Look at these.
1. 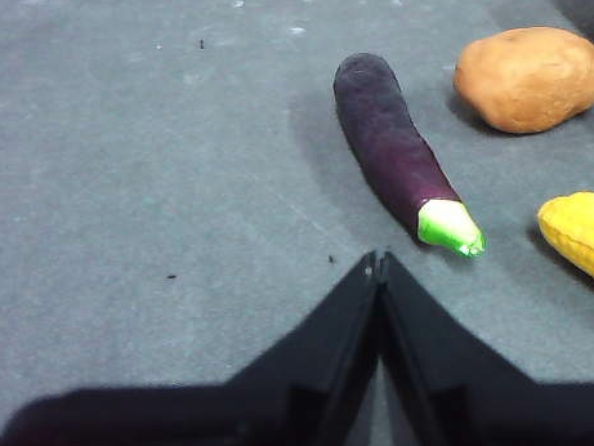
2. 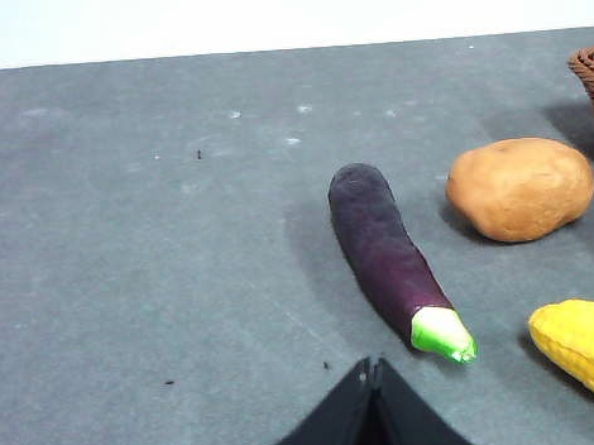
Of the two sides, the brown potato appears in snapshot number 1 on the right.
